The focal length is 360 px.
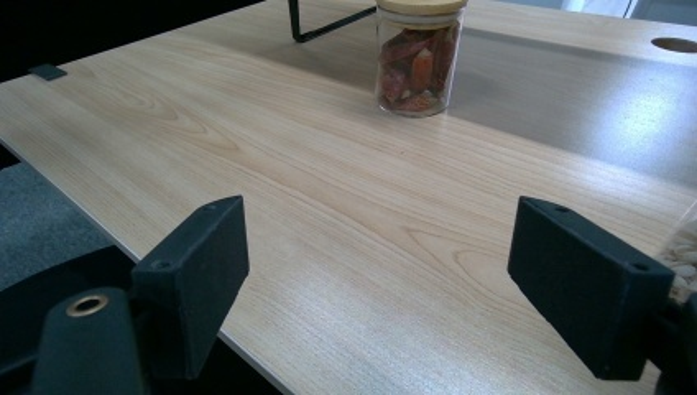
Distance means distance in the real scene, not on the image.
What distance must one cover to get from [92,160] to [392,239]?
22.2 centimetres

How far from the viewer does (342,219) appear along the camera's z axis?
0.203 metres

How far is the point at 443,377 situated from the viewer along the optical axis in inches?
5.40

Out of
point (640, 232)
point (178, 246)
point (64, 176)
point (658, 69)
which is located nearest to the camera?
point (178, 246)

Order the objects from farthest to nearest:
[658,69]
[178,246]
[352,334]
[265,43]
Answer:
[265,43]
[658,69]
[352,334]
[178,246]

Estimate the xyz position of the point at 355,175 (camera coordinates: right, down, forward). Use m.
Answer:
(0.005, -0.015, 0.233)

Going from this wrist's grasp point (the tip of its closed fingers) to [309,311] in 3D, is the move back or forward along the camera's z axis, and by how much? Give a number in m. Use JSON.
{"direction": "forward", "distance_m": 0.048}

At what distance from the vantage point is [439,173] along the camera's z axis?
0.757 feet

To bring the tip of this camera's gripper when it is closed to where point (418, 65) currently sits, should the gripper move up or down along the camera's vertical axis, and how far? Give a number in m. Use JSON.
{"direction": "up", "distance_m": 0.105}

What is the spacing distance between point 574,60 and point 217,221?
407 mm

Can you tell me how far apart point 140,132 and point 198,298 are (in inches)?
10.24

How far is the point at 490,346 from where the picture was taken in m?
0.146

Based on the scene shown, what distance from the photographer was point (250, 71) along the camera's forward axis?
0.367 metres

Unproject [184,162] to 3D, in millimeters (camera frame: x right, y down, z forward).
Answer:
(-115, -25, 250)

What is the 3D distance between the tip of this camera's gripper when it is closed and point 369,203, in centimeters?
10.0

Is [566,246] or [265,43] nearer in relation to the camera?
[566,246]

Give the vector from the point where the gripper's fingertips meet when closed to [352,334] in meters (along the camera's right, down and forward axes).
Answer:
(-0.007, 0.051, 0.039)

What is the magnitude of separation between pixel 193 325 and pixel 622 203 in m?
0.229

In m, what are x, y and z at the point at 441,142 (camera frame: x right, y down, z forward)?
(0.067, -0.040, 0.257)

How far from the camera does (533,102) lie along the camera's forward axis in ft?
0.956

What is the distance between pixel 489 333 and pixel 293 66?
318 mm

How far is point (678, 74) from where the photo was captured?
0.327m

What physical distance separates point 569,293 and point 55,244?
4.637ft

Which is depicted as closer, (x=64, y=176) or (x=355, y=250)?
(x=355, y=250)

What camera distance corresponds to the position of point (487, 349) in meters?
0.144

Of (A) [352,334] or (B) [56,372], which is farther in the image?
(A) [352,334]

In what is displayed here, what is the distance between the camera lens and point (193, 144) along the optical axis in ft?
0.876
